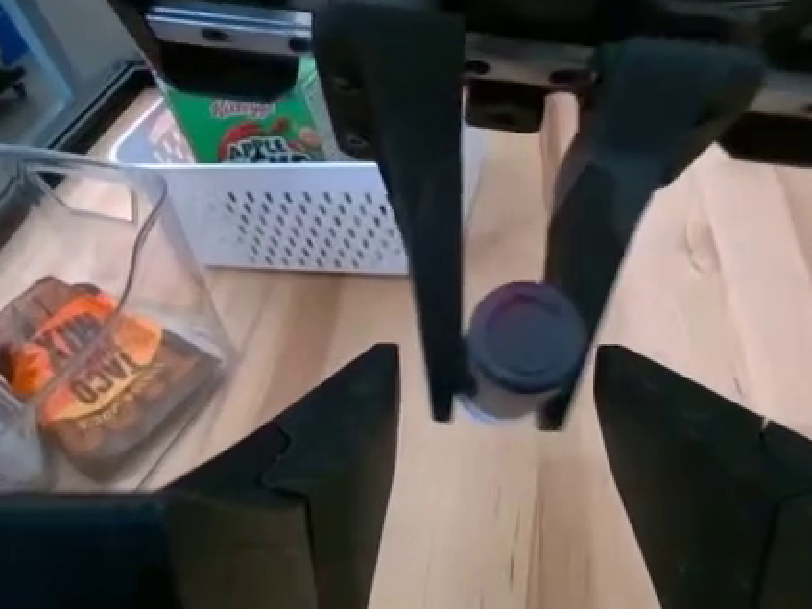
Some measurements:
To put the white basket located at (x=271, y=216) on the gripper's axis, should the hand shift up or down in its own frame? Down
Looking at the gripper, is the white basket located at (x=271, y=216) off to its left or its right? Left
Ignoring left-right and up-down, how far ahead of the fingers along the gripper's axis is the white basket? ~8.9 inches
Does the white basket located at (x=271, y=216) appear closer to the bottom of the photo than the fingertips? No
